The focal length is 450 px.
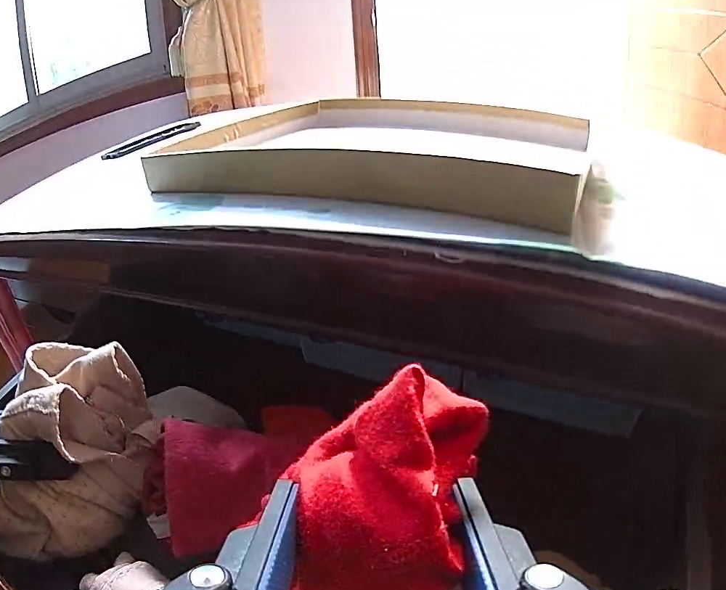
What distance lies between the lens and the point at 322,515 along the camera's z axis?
0.098 meters

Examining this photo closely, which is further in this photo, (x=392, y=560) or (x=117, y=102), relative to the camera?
(x=117, y=102)

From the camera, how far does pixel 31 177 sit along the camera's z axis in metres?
1.181

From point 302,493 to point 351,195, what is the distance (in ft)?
0.455

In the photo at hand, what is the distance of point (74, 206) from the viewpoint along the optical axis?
11.97 inches

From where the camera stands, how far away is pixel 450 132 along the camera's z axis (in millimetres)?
423

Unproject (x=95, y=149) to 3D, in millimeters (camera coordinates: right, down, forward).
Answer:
(-817, -490, 1161)

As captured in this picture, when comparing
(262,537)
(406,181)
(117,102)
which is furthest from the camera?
(117,102)

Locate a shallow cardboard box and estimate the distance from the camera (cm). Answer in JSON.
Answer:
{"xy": [366, 166], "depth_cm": 19.2}

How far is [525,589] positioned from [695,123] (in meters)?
1.211

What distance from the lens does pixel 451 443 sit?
0.369 feet

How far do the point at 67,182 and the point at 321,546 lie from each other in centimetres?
50.2

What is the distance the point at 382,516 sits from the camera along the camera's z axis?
0.094 m

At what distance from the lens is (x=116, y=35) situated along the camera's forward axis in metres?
1.100

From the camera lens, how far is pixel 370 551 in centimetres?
9.1

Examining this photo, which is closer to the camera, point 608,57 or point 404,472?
point 404,472

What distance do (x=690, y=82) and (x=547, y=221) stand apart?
1113mm

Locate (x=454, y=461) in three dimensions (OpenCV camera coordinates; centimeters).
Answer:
(2.5, 4.4, 11.1)
